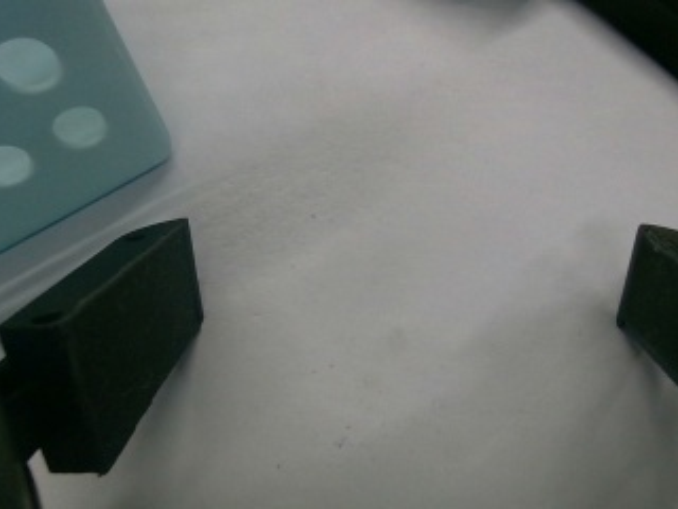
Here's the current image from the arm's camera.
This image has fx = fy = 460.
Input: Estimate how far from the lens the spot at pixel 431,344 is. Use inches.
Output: 4 inches
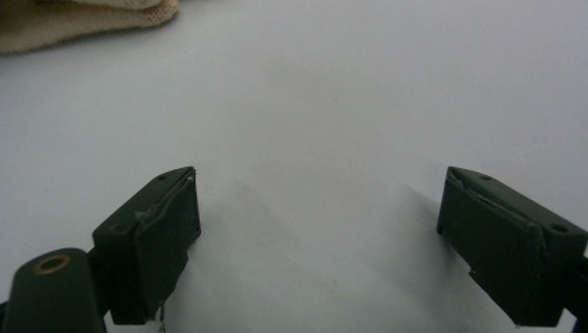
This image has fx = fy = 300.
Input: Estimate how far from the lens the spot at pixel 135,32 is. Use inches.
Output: 6 inches
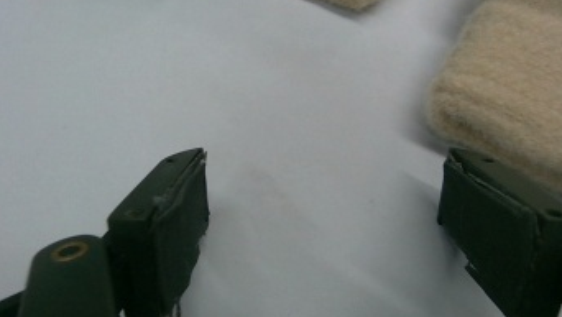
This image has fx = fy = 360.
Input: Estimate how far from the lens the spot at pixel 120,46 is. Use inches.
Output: 6 inches
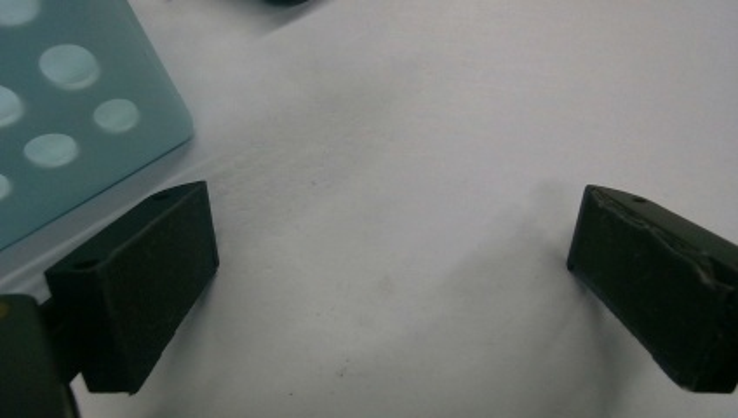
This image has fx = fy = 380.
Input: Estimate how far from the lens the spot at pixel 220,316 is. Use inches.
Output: 4 inches
